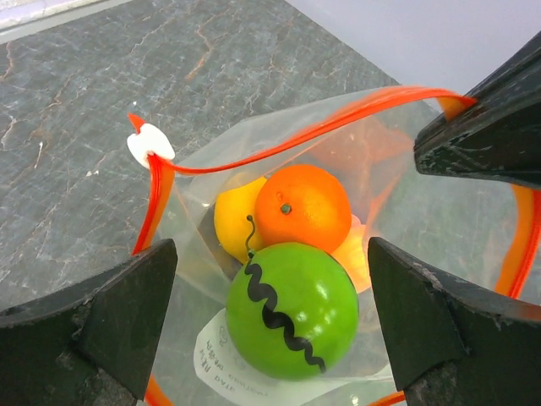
Is the bright green ball's width bigger than 2.3 inches? Return a boolean. Answer: true
